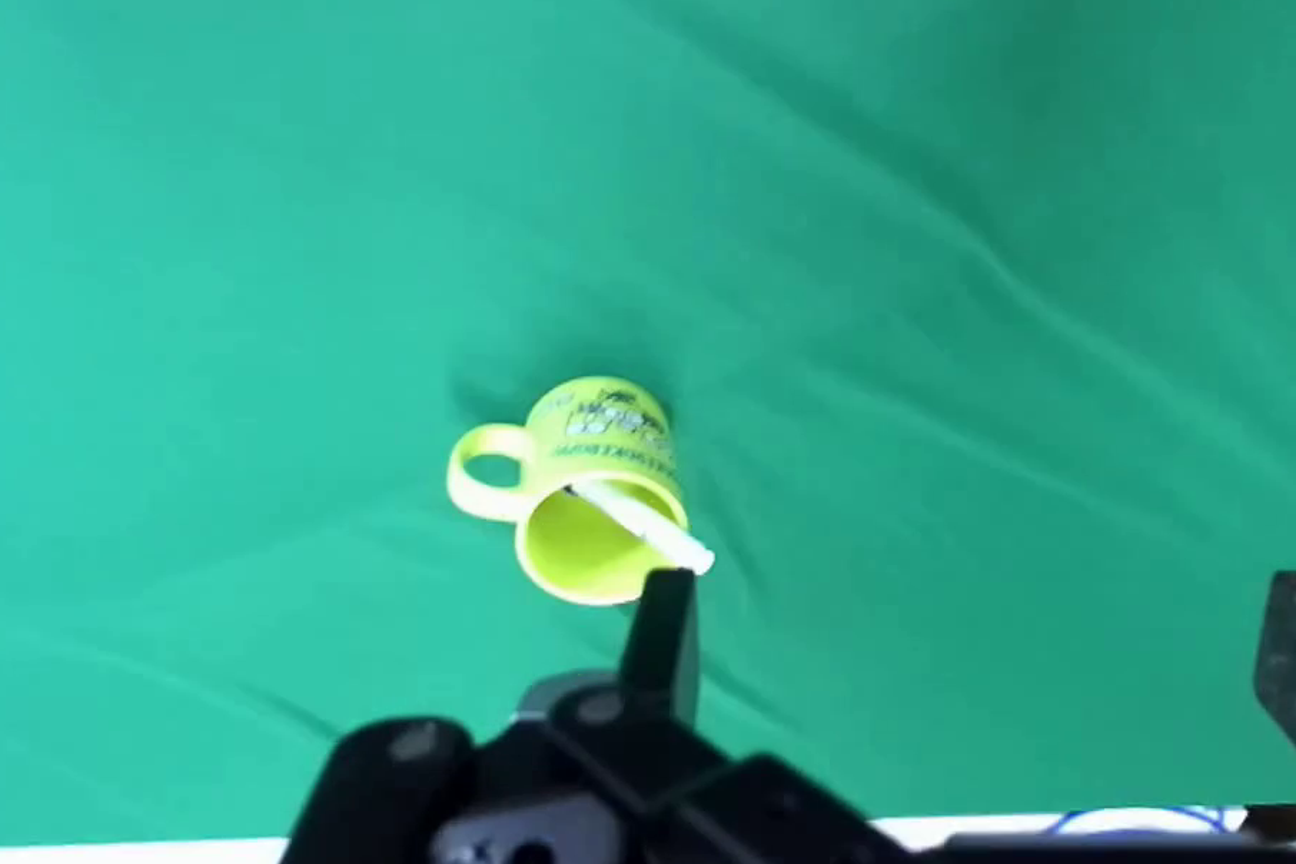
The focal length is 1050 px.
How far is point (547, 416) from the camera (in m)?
0.570
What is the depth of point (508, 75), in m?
0.489
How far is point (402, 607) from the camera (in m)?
0.653
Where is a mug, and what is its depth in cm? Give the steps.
Position in the image: (590, 438)
Endpoints: (516, 550), (660, 406)
Span in the image = sqrt((660 - 516)^2 + (550 - 406)^2) = 204 px
True span: about 11.3 cm
Depth = focal length * true span / span in the image = 1050 * 11.3 / 204 = 58.2 cm
